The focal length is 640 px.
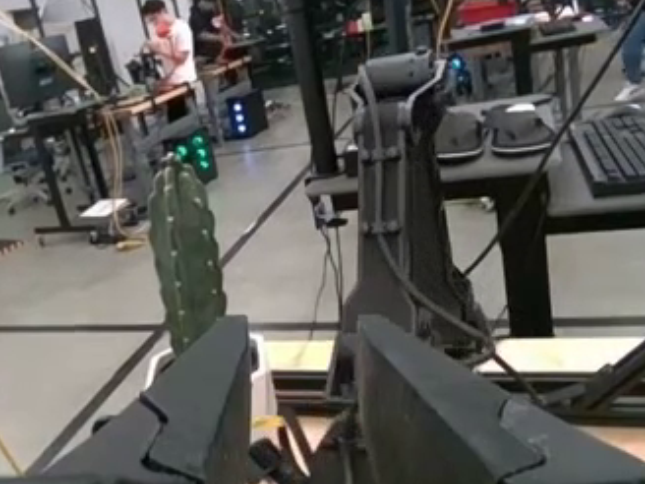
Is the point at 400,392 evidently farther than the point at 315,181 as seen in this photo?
No

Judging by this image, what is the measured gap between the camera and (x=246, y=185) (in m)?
4.773

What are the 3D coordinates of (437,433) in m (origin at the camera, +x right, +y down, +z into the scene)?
(0.012, 0.021, 0.073)

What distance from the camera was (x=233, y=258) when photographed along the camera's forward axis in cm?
350.1

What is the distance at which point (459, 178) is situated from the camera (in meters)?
1.212

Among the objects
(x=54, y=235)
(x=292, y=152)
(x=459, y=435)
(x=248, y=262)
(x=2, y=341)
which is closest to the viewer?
(x=459, y=435)

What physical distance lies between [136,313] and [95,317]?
0.219m

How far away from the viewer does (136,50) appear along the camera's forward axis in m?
5.202

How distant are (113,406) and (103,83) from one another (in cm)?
294.5

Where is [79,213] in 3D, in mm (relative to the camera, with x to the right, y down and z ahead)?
(-1833, -213, 4601)

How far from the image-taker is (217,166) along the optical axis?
523.7 centimetres

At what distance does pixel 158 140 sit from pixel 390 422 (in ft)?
16.293

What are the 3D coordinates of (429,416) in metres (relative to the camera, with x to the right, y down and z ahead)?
(0.012, 0.020, 0.075)

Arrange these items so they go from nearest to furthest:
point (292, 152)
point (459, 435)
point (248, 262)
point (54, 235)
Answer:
point (459, 435)
point (248, 262)
point (54, 235)
point (292, 152)

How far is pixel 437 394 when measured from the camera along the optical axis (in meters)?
0.077

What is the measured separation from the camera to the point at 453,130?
4.485ft

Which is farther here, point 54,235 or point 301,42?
point 54,235

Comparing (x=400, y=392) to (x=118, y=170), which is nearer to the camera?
(x=400, y=392)

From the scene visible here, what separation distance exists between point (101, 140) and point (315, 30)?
386.3 cm

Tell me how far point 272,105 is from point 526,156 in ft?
15.633

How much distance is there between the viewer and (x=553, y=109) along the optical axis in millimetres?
1432

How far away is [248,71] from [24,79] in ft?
6.339

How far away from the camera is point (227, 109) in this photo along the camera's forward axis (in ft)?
17.396
